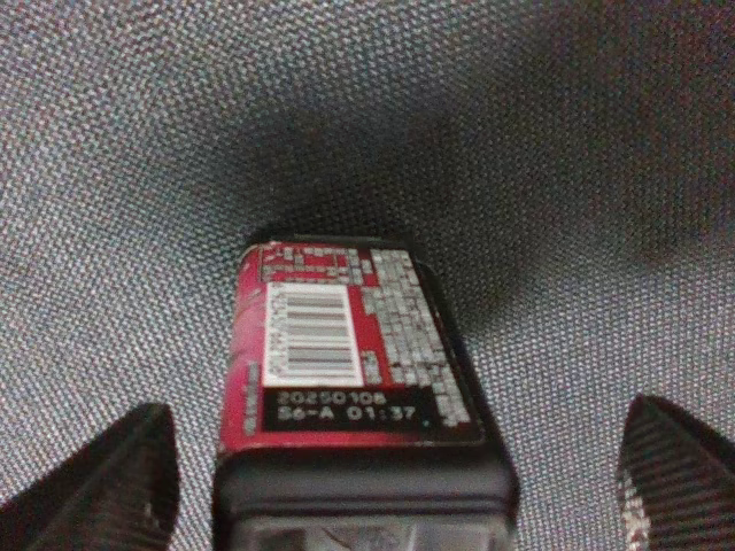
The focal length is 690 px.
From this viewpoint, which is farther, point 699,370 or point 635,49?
point 699,370

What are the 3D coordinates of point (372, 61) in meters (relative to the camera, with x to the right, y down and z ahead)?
(0.000, -0.045, 0.144)

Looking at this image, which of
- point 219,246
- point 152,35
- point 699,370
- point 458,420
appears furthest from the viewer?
point 699,370

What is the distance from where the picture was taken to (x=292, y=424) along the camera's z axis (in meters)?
0.099

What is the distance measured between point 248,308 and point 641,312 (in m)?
0.106

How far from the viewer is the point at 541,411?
0.193 m

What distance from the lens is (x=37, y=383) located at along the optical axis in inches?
6.67

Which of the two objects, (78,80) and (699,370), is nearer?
(78,80)

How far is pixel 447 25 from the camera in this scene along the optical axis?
5.59 inches

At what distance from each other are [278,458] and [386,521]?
17mm

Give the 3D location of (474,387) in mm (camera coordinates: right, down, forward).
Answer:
(16, 17, 112)

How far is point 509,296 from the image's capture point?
17.4 cm

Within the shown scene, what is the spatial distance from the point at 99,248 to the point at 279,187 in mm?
42

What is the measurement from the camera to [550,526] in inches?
8.39

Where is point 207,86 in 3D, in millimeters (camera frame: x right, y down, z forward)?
(-34, -39, 142)

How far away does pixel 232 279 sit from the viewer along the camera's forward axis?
16.3cm

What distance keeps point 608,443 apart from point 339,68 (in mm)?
130

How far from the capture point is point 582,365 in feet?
0.614

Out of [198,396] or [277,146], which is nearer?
[277,146]

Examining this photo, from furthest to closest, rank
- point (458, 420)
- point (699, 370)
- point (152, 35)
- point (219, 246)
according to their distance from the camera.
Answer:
point (699, 370)
point (219, 246)
point (152, 35)
point (458, 420)

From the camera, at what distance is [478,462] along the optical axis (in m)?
0.096

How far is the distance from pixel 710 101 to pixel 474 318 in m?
0.073
